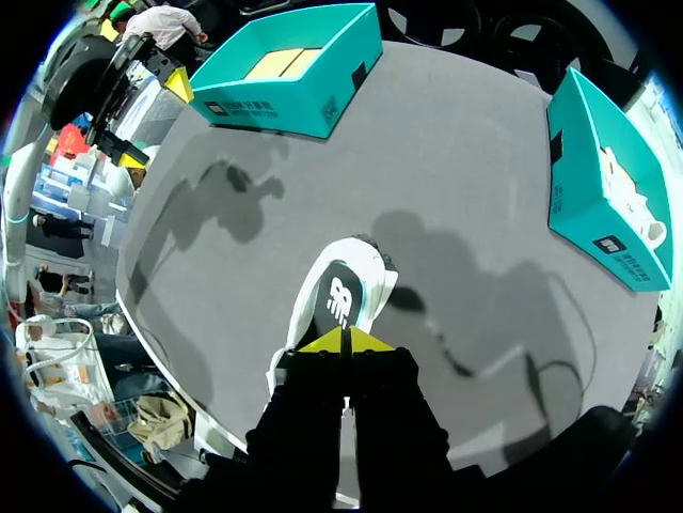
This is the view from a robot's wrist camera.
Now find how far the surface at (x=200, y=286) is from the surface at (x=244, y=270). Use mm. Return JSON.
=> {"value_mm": 123}
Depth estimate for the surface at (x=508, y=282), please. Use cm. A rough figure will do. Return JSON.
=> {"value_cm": 26}
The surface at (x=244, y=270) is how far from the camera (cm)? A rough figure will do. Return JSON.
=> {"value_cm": 35}
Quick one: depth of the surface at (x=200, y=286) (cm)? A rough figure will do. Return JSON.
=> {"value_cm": 37}
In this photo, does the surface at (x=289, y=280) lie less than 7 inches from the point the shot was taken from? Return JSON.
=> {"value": false}
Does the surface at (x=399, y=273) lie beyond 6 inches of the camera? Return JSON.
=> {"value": true}
